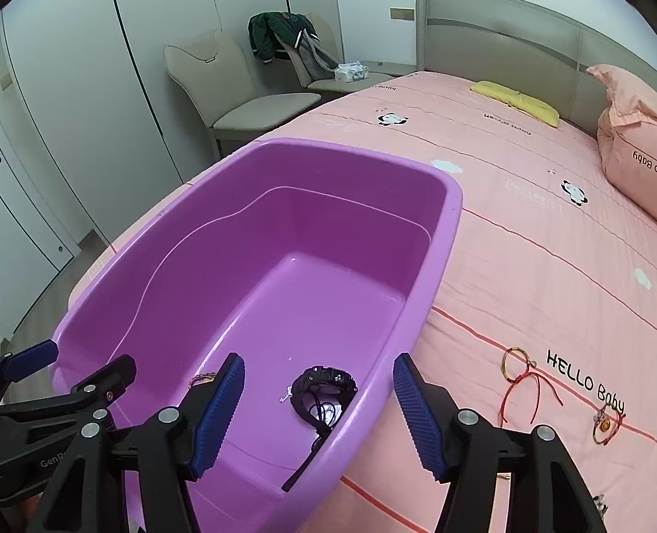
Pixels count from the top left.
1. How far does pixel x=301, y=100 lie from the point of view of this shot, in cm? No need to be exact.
Looks like 110 centimetres.
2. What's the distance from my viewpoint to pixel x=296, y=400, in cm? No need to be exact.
It's roughly 27 centimetres from the lens.
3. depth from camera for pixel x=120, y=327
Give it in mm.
That's 222 millimetres.
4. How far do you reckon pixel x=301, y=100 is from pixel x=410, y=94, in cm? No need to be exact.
Straight line: 46 centimetres.
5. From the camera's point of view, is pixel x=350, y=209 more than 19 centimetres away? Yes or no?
yes
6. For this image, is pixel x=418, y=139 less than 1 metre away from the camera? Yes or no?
yes
